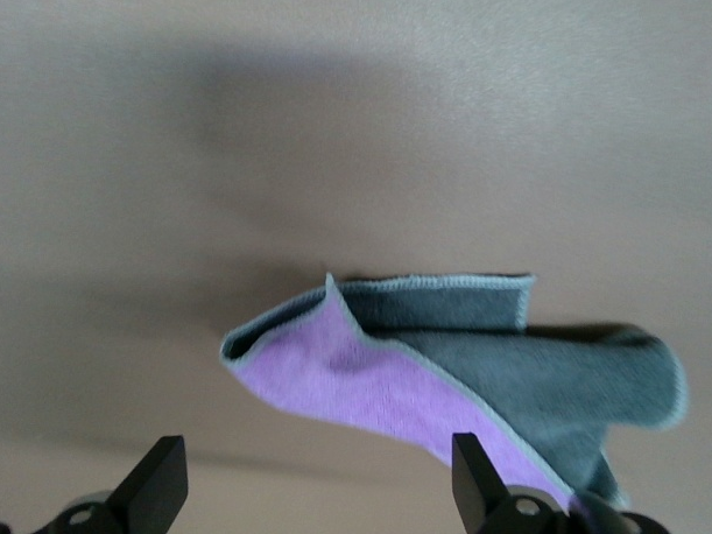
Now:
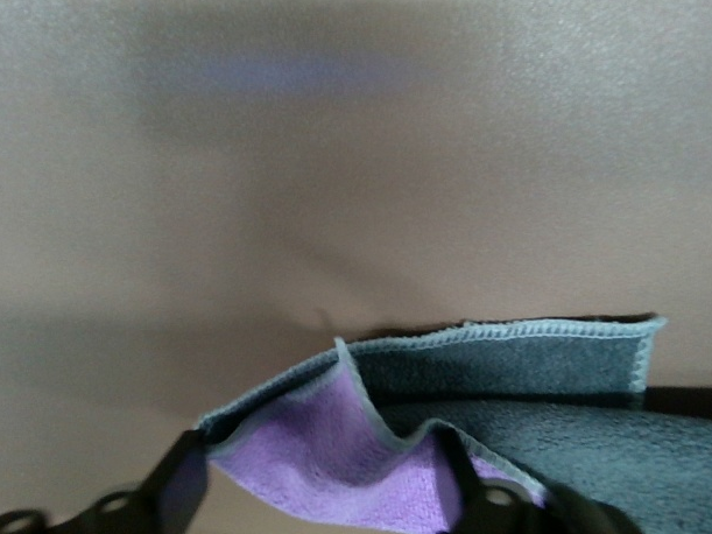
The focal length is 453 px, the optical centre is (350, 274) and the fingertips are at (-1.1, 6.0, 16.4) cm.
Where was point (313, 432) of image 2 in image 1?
[304, 344]
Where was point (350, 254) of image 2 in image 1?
[333, 223]
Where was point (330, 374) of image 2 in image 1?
[321, 303]
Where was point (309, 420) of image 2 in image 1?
[302, 336]
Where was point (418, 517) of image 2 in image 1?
[376, 413]
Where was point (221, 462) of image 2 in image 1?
[238, 371]
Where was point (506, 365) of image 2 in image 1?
[436, 306]
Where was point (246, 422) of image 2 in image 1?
[260, 340]
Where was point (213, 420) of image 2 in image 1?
[234, 338]
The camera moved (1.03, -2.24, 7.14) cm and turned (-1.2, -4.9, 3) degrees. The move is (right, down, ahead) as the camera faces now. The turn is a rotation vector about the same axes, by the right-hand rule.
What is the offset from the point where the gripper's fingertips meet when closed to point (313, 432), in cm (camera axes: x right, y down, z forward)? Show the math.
Match in image 1: (304, 344)
Lens distortion: small
Without the rotation = (304, 344) rotated by (1.2, 4.9, -3) degrees = (346, 335)
Disparity in y = 335 − 432 = -97 px
Pixels from centre = 335 − 274 = 61 px
Depth = (focal length × move down − pixels from centre × move ahead) ÷ disparity = (453 × (-2.24) − 61 × 7.14) ÷ (-97) = (-1014.72 − 435.54) ÷ (-97) = -1450.26 ÷ (-97) = 15.0 cm
Right of the camera = (x − centre x) × depth ÷ focal length = (313 − 350) × 15.0 ÷ 453 = -1.2 cm
Down from the camera = (y − centre y) × depth ÷ focal length = (432 − 274) × 15.0 ÷ 453 = 5.2 cm
Offset = (right, down, depth) − fingertips = (-1.2, 5.2, 15.0) − (-1.1, 6.0, 16.4) = (-0.1, -0.8, -1.4) cm
Between the fingers? yes
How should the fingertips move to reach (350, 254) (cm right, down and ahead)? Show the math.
Match in image 1: (333, 223)
Lens distortion: small
Without the rotation = (333, 223) rotated by (1.2, 4.9, -3) degrees = (369, 213)
Disparity in y = 213 − 254 = -41 px
Pixels from centre = 213 − 274 = -61 px
Depth = (focal length × move down − pixels from centre × move ahead) ÷ disparity = (453 × (-2.24) − (-61) × 7.14) ÷ (-41) = (-1014.72 − (-435.54)) ÷ (-41) = -579.18 ÷ (-41) = 14.1 cm
Right of the camera = (x − centre x) × depth ÷ focal length = (350 − 350) × 14.1 ÷ 453 = 0.0 cm
Down from the camera = (y − centre y) × depth ÷ focal length = (254 − 274) × 14.1 ÷ 453 = -0.6 cm
Offset = (right, down, depth) − fingertips = (0.0, -0.6, 14.1) − (-1.1, 6.0, 16.4) = (1.1, -6.6, -2.3) cm
Between the fingers? no
